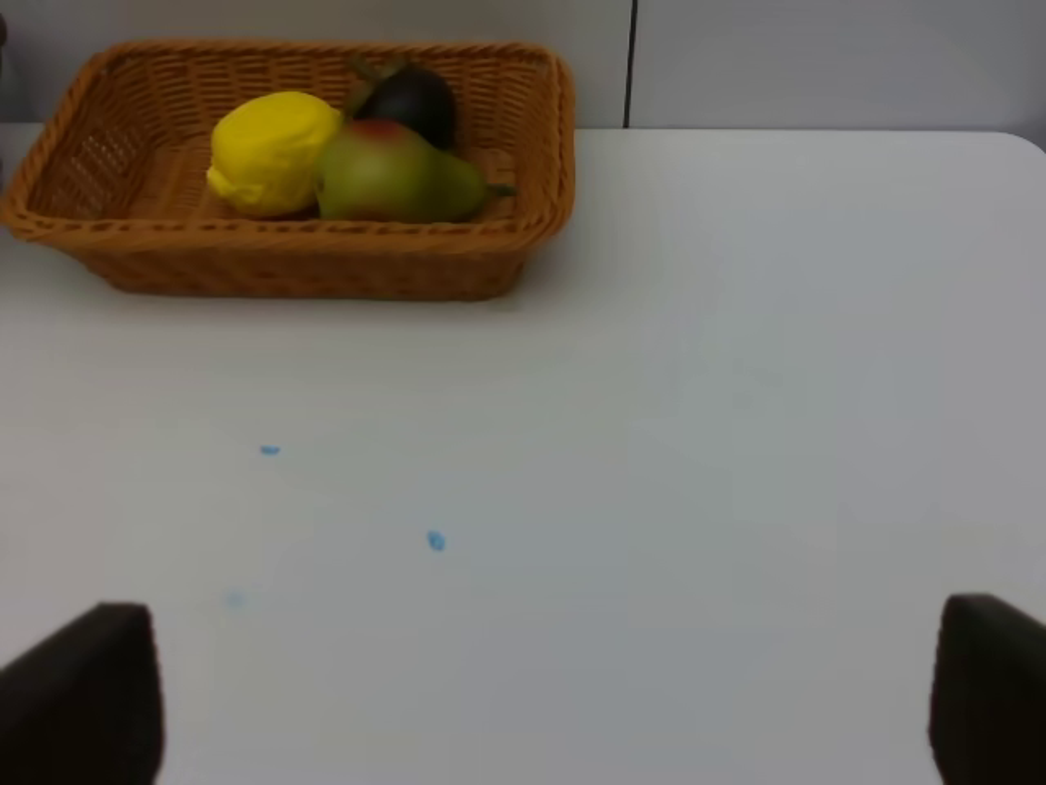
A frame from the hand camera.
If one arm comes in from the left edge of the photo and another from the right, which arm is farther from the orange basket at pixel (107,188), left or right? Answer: right
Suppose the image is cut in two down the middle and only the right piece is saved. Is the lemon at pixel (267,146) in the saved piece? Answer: no
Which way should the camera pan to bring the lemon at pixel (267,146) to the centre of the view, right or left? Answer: left
